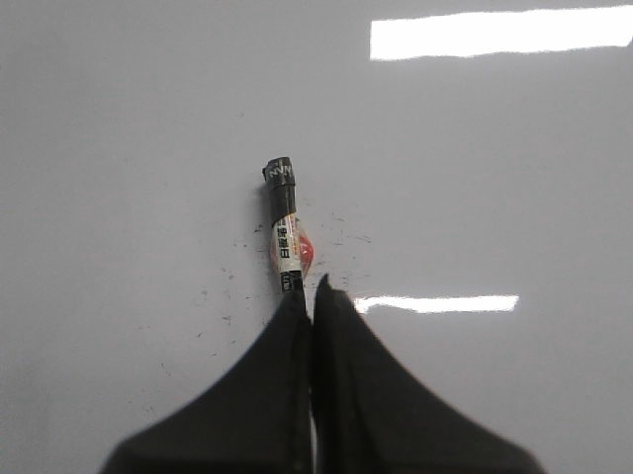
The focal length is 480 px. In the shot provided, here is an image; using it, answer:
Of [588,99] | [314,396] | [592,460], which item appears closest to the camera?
[314,396]

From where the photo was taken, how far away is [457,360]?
0.328 m

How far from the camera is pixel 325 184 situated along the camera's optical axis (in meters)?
0.358

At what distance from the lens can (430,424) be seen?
0.219 ft

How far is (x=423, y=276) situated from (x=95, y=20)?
1.064ft

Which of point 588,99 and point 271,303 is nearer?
point 271,303

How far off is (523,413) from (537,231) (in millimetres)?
124

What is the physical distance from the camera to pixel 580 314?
0.336 meters

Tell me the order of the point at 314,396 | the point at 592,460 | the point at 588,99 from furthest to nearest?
the point at 588,99, the point at 592,460, the point at 314,396

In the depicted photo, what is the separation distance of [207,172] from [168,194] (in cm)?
3.2

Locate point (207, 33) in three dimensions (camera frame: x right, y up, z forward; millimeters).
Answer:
(-87, 145, 387)

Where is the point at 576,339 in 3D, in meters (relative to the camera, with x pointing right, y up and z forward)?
(0.176, -0.084, 0.332)

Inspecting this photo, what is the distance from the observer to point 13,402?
0.324m

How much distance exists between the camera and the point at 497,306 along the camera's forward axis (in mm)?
337

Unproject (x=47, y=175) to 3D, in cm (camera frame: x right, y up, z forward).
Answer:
(-19.9, 2.9, 36.1)

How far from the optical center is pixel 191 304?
33.8cm

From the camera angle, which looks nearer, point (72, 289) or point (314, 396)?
point (314, 396)

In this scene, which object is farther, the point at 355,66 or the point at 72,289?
the point at 355,66

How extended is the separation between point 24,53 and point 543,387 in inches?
17.90

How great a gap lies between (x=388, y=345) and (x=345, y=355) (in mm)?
255

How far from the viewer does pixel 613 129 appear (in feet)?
1.205

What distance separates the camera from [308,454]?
0.222 feet

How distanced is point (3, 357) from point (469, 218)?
33.7 centimetres
